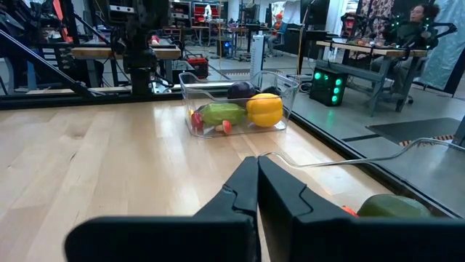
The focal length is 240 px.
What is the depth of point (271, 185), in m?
0.077
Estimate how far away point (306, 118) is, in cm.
59.7
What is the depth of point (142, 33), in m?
0.606
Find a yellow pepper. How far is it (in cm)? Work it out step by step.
Position in the image: (265, 102)
Edges: (247, 110), (282, 110)
Span in pixels = 282 - 247 = 35 px
True span: about 8.6 cm
Distance = focal length * true span / span in pixels = 240 * 8.6 / 35 = 59.0 cm
